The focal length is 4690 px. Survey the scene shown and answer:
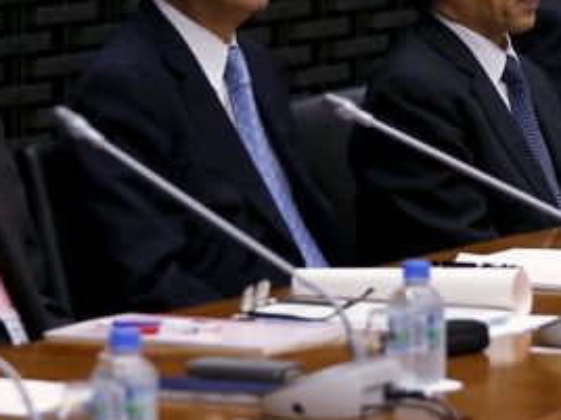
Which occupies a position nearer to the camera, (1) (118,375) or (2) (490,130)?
(1) (118,375)

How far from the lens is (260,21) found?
11.4 m

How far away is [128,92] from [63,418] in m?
2.71

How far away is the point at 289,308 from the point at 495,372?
0.80 metres

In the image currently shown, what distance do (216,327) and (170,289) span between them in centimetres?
141

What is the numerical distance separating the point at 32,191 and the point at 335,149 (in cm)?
110

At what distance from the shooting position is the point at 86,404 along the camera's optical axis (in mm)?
5067

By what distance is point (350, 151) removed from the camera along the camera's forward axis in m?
8.39

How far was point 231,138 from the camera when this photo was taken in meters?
7.98

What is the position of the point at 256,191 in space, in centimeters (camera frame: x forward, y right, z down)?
(797, -4, -3)

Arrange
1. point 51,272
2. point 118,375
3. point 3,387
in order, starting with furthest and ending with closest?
point 51,272 → point 3,387 → point 118,375

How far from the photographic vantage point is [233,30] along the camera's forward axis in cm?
813

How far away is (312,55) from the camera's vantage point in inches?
457

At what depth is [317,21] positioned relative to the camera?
11.5 m

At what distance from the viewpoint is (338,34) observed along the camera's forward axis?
11.6 metres

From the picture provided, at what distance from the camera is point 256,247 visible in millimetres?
5643

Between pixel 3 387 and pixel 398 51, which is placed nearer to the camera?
pixel 3 387

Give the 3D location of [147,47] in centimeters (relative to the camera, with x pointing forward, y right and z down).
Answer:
(796, -23, -28)

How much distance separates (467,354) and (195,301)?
5.87 ft

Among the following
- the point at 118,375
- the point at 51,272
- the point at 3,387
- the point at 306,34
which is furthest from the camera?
the point at 306,34

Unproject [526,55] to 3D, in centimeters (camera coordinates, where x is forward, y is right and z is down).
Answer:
(939, 49, -31)

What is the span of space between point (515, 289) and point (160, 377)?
0.82m

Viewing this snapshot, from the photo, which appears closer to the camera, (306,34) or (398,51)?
(398,51)
